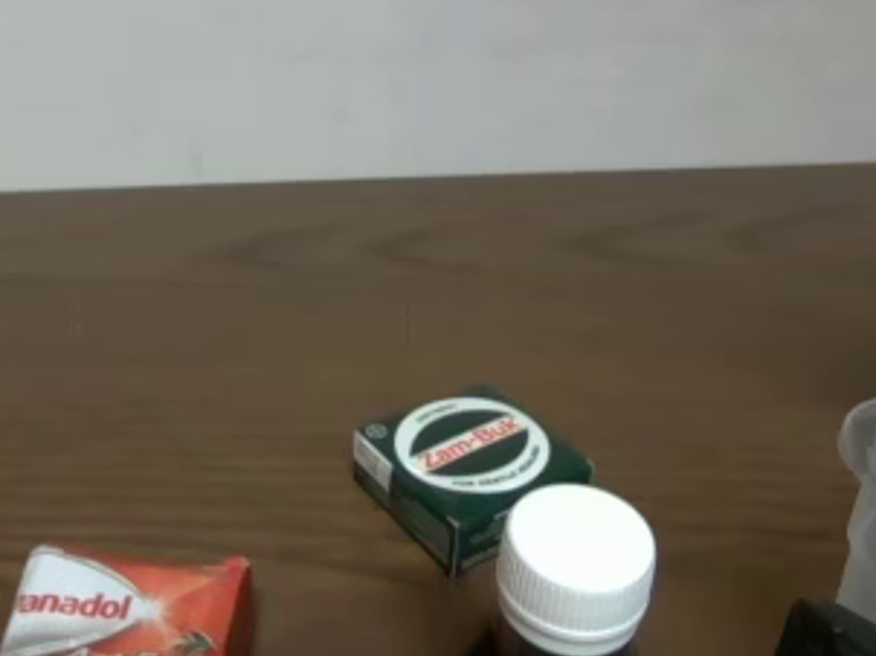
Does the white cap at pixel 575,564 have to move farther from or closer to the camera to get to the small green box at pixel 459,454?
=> farther
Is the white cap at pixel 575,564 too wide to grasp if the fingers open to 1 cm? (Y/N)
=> Y.
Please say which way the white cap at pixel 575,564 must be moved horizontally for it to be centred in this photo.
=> left
